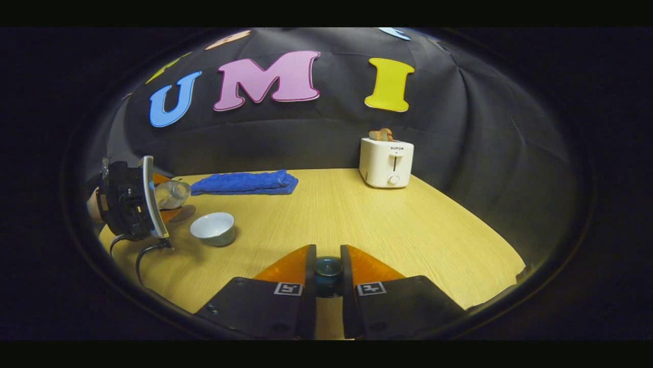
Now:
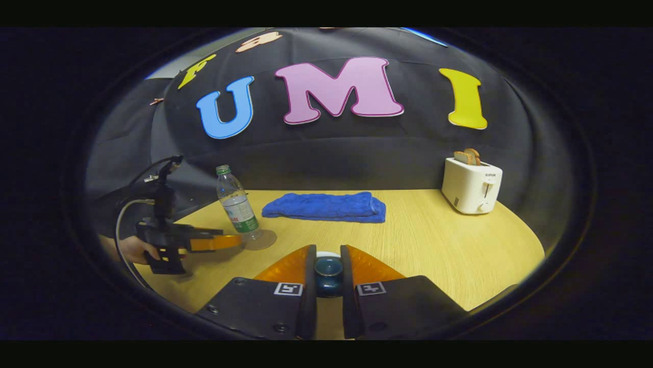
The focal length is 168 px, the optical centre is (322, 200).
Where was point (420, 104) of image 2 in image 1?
[338, 89]
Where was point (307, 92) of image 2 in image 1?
[237, 83]
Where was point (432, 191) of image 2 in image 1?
[350, 170]
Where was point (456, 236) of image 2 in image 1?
[360, 204]
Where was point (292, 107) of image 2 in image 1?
[222, 96]
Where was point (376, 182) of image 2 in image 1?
[294, 162]
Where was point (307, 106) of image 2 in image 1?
[235, 95]
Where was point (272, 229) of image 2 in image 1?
[193, 204]
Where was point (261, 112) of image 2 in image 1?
[197, 101]
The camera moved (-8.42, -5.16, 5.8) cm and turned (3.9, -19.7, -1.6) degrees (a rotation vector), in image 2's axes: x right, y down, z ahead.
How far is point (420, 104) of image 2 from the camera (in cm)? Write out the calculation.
Match in image 1: (338, 89)
Lens distortion: too large to triangulate
Depth ≈ 36.9 cm
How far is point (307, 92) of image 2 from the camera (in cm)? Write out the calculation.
Match in image 1: (237, 83)
Lens distortion: too large to triangulate
Depth ≈ 42.7 cm
